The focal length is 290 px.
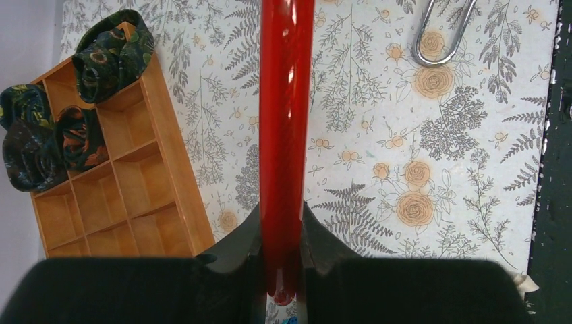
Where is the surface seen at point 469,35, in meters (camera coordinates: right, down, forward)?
(0.200, -0.142, 0.314)

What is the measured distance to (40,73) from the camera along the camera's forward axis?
1.640ft

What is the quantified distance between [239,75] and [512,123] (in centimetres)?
32.6

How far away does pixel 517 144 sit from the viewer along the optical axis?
301 mm

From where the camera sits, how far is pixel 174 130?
41.0 centimetres

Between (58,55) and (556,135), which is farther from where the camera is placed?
(58,55)

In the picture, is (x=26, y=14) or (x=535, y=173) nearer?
(x=535, y=173)

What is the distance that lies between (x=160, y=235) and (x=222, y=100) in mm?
218

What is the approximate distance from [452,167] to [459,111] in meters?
0.061

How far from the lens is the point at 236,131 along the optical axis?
1.302 feet

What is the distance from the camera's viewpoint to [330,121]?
14.13 inches

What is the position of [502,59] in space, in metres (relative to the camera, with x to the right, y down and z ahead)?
(0.229, -0.112, 0.305)

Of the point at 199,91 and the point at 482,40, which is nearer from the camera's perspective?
the point at 482,40

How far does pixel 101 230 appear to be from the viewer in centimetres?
42.0

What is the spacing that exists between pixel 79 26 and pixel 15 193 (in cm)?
30.0

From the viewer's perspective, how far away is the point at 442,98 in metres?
0.322

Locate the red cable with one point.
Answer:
(283, 135)

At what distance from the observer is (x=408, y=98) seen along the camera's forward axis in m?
0.332
